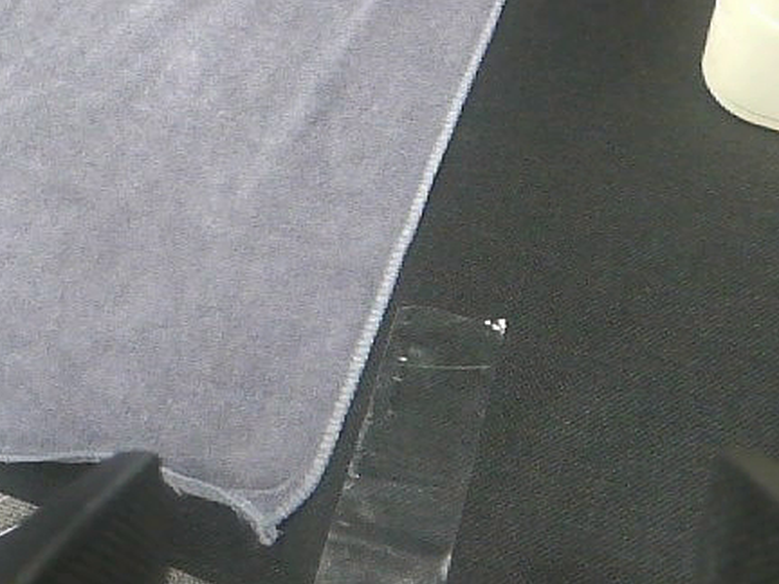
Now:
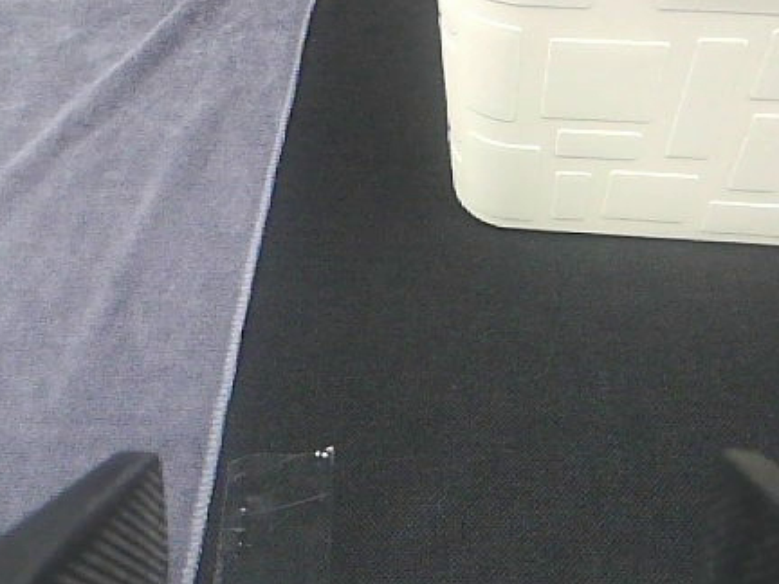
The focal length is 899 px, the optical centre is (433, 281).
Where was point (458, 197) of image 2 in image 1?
[704, 75]
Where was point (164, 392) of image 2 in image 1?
[348, 218]
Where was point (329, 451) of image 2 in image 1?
[500, 323]
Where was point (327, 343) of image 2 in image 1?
[522, 207]
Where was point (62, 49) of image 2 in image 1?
out of view
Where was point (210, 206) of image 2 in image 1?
[429, 25]
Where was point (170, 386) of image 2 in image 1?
[354, 214]
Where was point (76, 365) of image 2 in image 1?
[268, 167]
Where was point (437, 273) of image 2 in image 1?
[658, 157]
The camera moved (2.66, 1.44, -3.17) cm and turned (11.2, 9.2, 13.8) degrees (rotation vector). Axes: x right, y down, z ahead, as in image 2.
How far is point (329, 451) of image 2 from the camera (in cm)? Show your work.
Same point in image 1: (500, 323)
Lens distortion: small
Without the rotation = (500, 323) rotated by (-11.2, -9.2, -13.8) degrees = (386, 501)
Parallax in x = 386 - 329 = 57 px
Pixels from centre = 386 - 433 = -47 px
Depth = (focal length * move right - pixels from centre * move ahead) / parallax = (899 * 2.66 - (-47) * (-3.17)) / 57 = (2391.34 - 148.99) / 57 = 2242.35 / 57 = 39.3 cm
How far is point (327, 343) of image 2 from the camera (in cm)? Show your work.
Same point in image 1: (522, 207)
Lens distortion: small
Without the rotation = (522, 207) rotated by (-11.2, -9.2, -13.8) degrees = (379, 380)
Parallax in x = 379 - 327 = 52 px
Pixels from centre = 379 - 433 = -54 px
Depth = (focal length * move right - pixels from centre * move ahead) / parallax = (899 * 2.66 - (-54) * (-3.17)) / 52 = (2391.34 - 171.18) / 52 = 2220.16 / 52 = 42.7 cm
